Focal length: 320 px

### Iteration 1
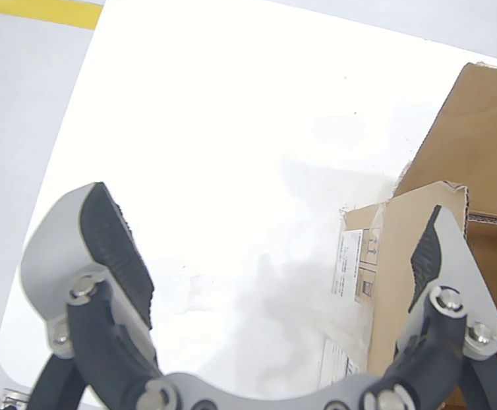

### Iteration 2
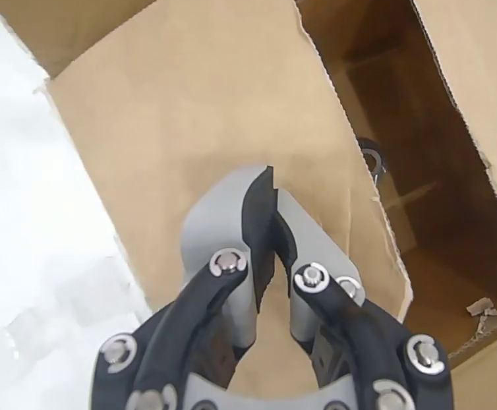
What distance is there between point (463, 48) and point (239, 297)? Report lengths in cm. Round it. about 18 centimetres
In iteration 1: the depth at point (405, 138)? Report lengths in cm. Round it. about 42 centimetres
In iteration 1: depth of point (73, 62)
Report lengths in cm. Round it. about 109 centimetres
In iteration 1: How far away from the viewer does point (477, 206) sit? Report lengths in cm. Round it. about 25 centimetres
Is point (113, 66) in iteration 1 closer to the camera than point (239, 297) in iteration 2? no
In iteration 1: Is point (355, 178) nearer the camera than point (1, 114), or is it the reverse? point (355, 178)
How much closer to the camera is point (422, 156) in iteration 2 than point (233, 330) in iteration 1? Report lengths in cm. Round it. 8 centimetres
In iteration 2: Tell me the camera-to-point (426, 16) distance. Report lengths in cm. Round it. about 16 centimetres
